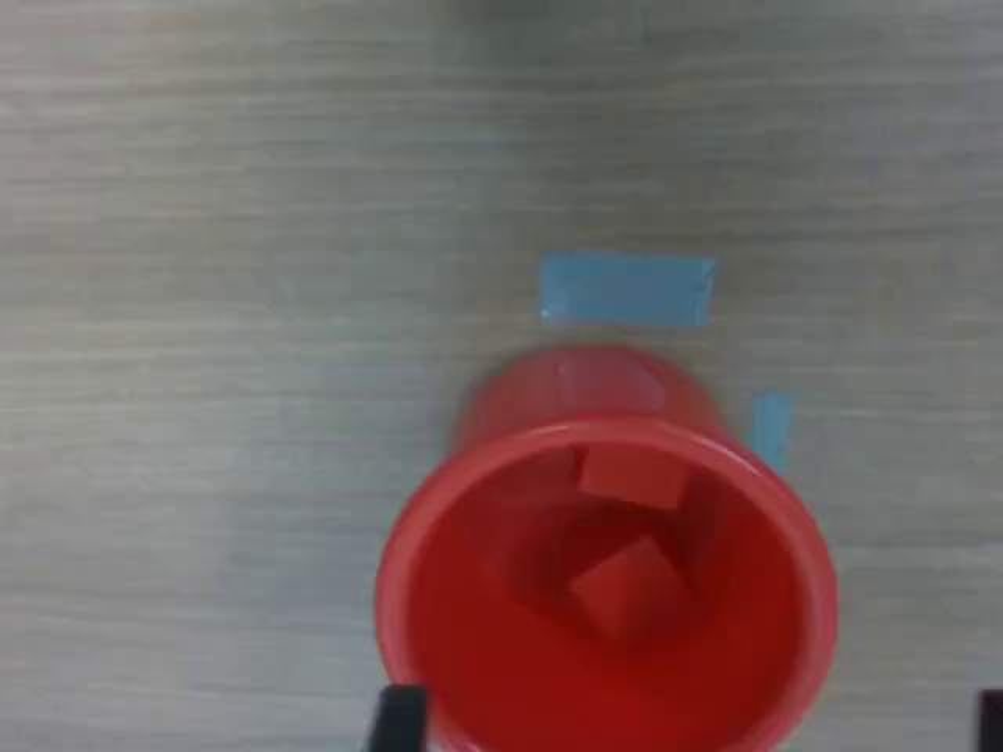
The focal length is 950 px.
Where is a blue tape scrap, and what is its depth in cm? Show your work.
Position in the image: (604, 289)
Edges: (540, 284), (711, 293)
Size in the image = √((711 - 540)² + (293 - 284)²) = 171 px
Physical size ≈ 4.4 cm
Depth = focal length · physical size / size in the image = 950 · 4.4 / 171 = 24.4 cm
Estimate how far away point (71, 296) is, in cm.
25.7
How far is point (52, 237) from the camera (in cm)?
25.1
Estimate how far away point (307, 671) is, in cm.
29.7
